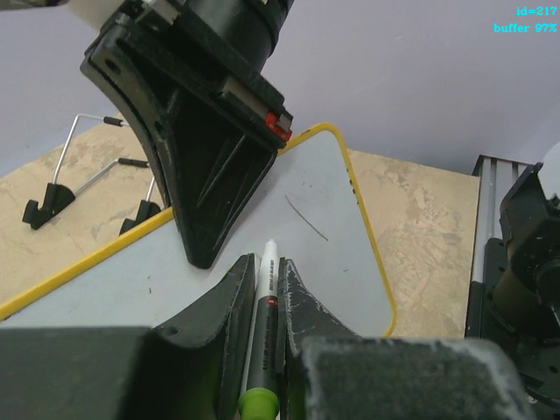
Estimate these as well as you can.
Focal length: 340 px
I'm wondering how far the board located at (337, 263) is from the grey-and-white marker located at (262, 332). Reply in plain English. I'd say 6.8 in.
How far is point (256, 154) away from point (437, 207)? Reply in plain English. approx 13.7 in
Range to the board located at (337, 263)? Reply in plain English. 10.8 in.
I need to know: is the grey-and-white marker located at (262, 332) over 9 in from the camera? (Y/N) N
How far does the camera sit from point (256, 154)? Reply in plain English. Roughly 7.8 in.
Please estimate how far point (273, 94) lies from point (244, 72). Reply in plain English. That's roughly 0.8 in.
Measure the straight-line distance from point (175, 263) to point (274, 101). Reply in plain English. 4.1 in
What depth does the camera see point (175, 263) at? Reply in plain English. 7.4 in.
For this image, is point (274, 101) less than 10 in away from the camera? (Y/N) Y
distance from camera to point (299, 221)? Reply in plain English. Depth: 9.7 in.
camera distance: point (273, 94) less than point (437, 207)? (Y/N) Y
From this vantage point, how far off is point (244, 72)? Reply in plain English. The depth is 6.5 in.
